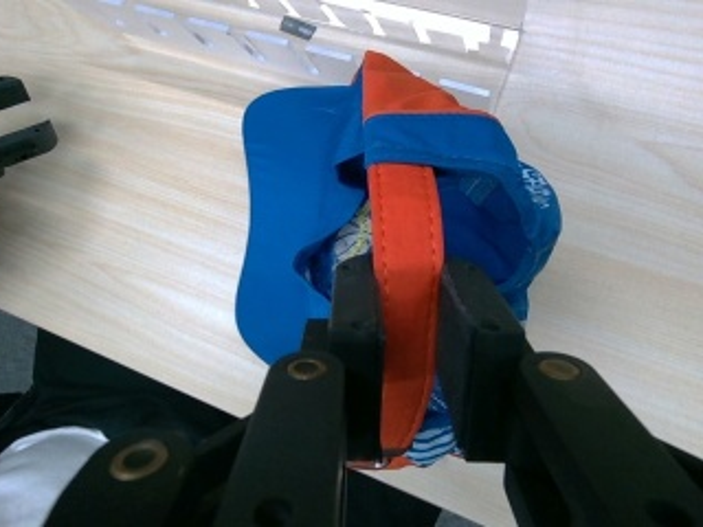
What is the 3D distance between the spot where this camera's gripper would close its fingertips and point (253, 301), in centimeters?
20.6

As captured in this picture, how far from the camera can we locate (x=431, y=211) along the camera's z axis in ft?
0.354

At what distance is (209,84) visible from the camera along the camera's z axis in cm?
35.0

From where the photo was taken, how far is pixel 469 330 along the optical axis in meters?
0.075

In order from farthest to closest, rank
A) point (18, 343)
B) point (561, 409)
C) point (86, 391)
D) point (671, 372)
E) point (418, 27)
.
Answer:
point (18, 343), point (86, 391), point (418, 27), point (671, 372), point (561, 409)

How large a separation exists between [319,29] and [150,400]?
0.341m

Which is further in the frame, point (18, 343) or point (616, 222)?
point (18, 343)

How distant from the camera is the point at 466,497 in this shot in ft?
1.020

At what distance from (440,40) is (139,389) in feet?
1.261

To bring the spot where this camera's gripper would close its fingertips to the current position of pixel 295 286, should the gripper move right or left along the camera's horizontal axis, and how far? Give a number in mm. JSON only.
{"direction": "left", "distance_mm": 46}

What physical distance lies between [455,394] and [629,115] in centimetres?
26.1

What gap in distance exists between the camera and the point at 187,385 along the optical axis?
364 mm

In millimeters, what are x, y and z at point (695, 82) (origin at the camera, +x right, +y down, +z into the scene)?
(193, -102, 262)

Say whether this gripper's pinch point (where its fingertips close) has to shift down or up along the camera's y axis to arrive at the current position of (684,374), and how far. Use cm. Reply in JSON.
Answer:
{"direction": "down", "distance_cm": 5.8}

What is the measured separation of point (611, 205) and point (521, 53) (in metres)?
0.107

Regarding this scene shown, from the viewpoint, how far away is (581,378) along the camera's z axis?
0.068m

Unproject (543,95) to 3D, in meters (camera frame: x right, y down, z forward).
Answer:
(0.116, -0.102, 0.285)

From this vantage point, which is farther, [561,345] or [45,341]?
[45,341]

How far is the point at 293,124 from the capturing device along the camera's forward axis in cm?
29.6

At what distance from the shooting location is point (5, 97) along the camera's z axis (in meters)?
0.352

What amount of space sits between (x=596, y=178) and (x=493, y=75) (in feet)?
0.290

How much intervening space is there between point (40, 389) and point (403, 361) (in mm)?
509

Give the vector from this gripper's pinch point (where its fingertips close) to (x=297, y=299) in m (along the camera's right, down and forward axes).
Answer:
(-0.044, 0.016, 0.185)

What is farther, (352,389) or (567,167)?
(567,167)

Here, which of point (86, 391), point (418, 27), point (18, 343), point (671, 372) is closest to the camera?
point (671, 372)

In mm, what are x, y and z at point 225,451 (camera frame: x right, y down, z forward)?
(-17, 26, 66)

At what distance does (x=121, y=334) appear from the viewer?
1.240 feet
